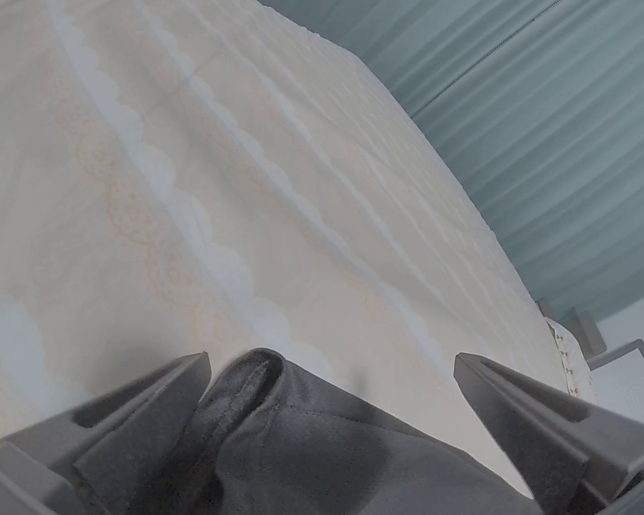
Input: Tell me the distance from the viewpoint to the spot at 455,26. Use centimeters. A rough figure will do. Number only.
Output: 88
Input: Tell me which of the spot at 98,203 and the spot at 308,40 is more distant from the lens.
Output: spot at 308,40
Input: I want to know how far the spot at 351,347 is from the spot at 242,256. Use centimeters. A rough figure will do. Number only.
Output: 7
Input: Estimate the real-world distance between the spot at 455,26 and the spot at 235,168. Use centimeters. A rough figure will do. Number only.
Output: 141
